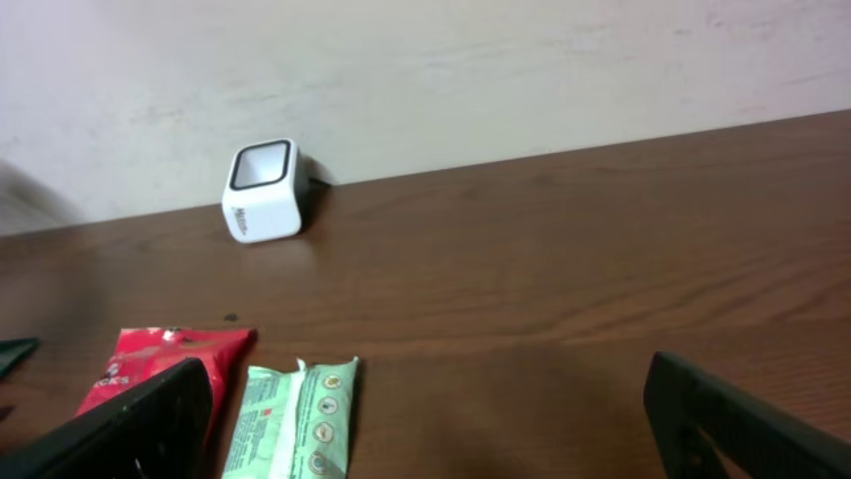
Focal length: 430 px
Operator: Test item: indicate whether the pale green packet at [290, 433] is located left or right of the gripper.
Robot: left
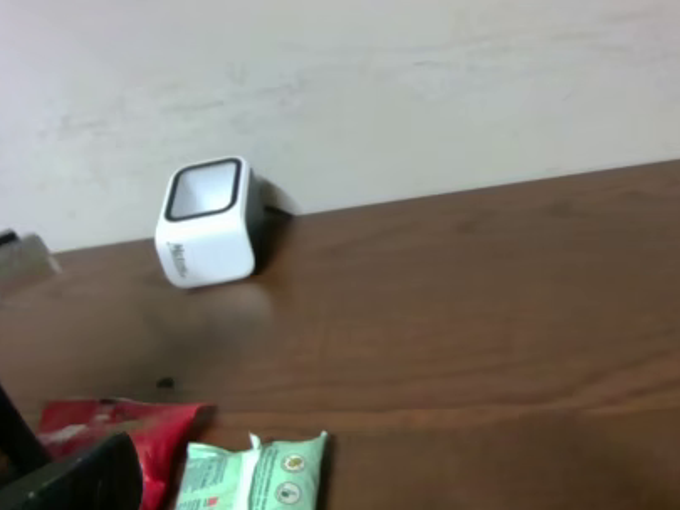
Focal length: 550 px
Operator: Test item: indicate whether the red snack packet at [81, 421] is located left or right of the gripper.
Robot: left
